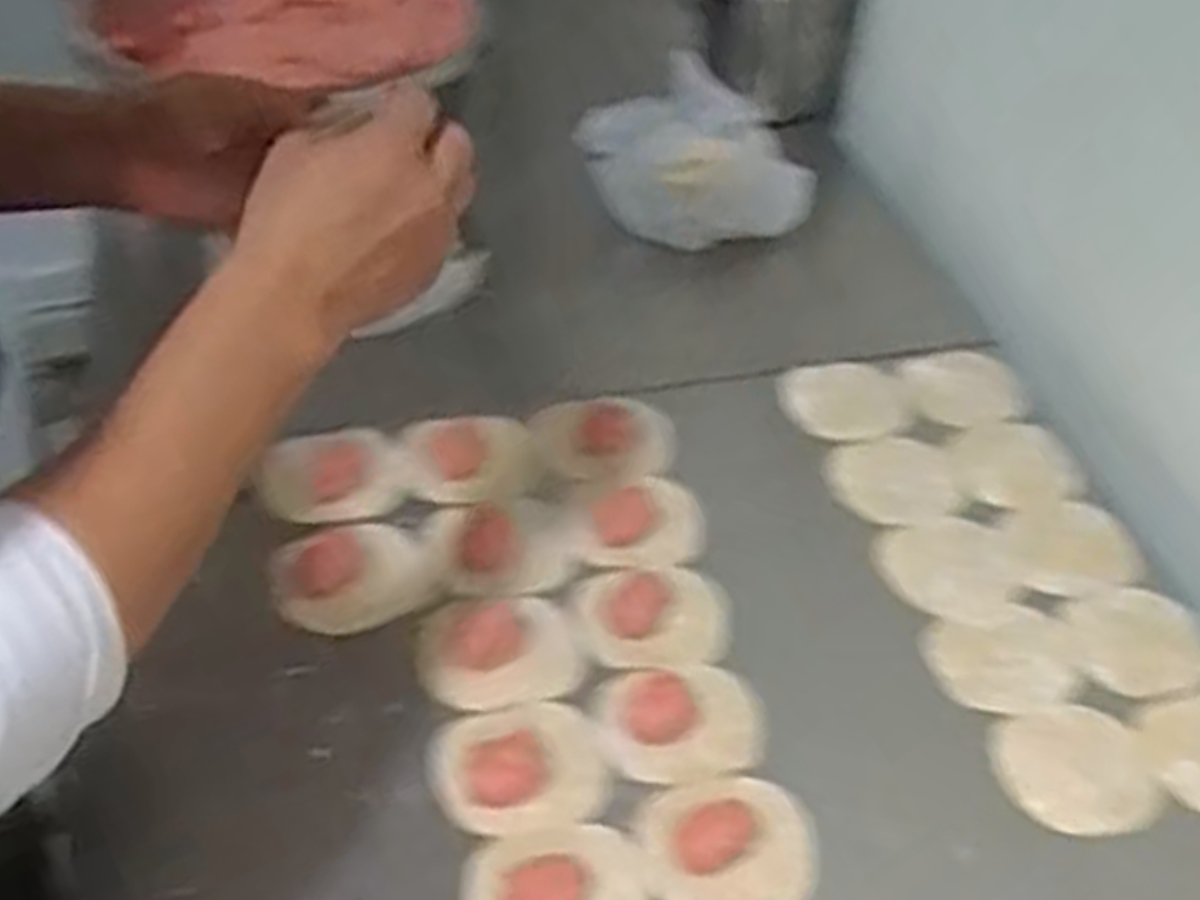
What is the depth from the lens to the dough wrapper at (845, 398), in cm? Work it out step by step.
Opposite edges: (782, 408), (906, 396)
Real size parallel to the image plane ≈ 8.2 cm
Size in pixels = √((906 - 782)² + (408 - 396)²) = 125 px
Focal length ≈ 1370 px
Depth = focal length × real size / size in pixels = 1370 × 8.2 / 125 = 89.9 cm
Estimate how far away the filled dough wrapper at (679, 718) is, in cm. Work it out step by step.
Opposite edges: (597, 725), (766, 726)
Real size parallel to the image plane ≈ 8.6 cm
Size in pixels = √((766 - 597)² + (726 - 725)²) = 169 px
Depth = focal length × real size / size in pixels = 1370 × 8.6 / 169 = 69.7 cm
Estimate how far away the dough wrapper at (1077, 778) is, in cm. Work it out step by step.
Opposite edges: (992, 771), (1154, 771)
Real size parallel to the image plane ≈ 8.3 cm
Size in pixels = 1154 - 992 = 162 px
Depth = focal length × real size / size in pixels = 1370 × 8.3 / 162 = 70.2 cm
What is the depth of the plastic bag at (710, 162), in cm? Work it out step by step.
Opposite edges: (670, 56), (810, 214)
Real size parallel to the image plane ≈ 15.9 cm
Size in pixels = √((810 - 670)² + (214 - 56)²) = 211 px
Depth = focal length × real size / size in pixels = 1370 × 15.9 / 211 = 103.2 cm
